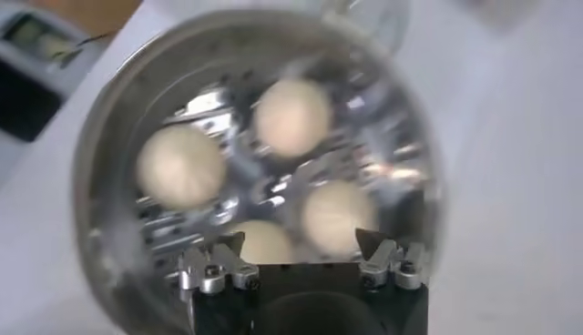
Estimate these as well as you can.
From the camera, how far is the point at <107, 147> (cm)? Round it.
approximately 23 centimeters

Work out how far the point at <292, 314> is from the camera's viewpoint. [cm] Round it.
approximately 12 centimeters

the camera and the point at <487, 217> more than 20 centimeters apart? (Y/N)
Y

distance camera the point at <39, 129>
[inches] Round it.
approximately 32 inches

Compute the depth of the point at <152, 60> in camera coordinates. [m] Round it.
approximately 0.23 meters

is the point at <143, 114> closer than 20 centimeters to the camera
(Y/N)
N

